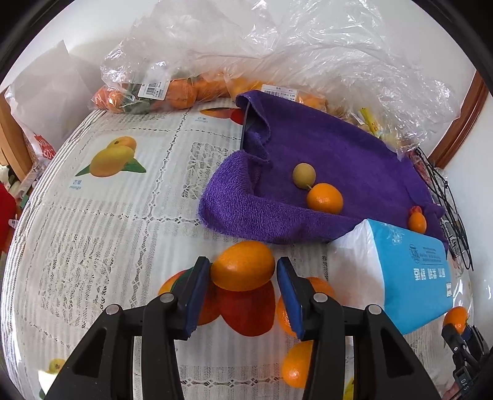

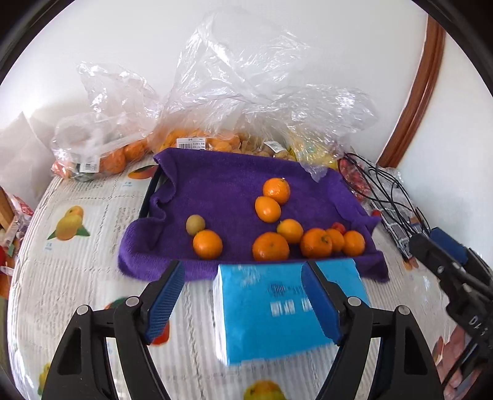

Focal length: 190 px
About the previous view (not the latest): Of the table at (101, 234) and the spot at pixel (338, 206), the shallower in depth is the table at (101, 234).
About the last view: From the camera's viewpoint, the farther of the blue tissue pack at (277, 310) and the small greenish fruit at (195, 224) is the small greenish fruit.
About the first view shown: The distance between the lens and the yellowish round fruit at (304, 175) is seventeen centimetres.
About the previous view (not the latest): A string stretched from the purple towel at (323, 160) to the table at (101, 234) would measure twenty-six centimetres.
